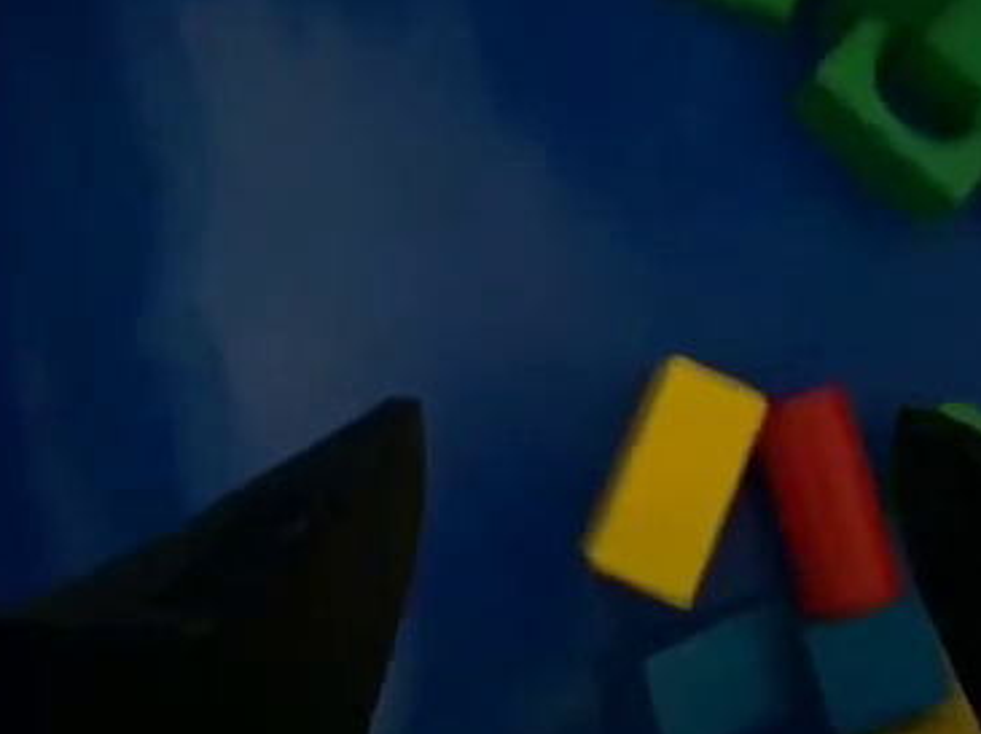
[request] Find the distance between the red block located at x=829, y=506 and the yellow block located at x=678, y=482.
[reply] 1.6 inches
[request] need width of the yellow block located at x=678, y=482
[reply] 1.3 inches
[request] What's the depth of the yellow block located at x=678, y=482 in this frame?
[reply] 9.1 inches
